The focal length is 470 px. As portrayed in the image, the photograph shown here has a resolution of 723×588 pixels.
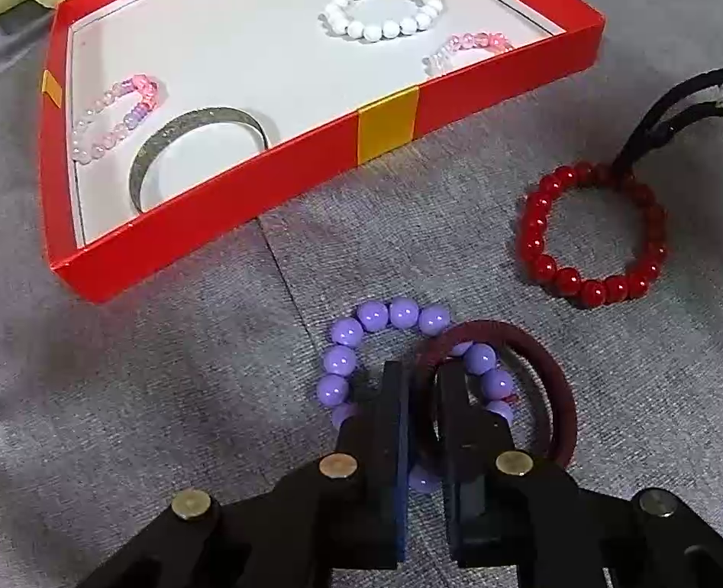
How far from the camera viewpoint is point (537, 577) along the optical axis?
55 millimetres

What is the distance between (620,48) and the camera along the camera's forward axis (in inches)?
8.36

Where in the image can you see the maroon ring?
(548,377)

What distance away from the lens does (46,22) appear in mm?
298

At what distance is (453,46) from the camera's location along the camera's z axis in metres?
0.205

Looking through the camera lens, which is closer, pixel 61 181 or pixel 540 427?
pixel 540 427

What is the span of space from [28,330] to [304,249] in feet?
0.392

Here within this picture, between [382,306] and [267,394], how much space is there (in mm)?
44

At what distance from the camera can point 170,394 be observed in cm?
13.9

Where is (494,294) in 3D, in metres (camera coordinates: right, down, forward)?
(0.043, 0.001, 0.147)

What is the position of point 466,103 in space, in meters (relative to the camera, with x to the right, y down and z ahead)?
(0.042, -0.079, 0.179)

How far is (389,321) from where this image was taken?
0.468ft

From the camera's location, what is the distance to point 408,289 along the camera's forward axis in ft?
0.495

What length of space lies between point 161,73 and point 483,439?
0.241m

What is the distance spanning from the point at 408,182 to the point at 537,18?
14.2 centimetres

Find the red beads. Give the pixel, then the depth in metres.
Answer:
[592, 238], 0.153 metres

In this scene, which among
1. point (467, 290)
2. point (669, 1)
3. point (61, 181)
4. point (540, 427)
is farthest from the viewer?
point (669, 1)

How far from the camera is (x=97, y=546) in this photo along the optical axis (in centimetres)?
11.6

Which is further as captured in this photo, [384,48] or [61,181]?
[384,48]
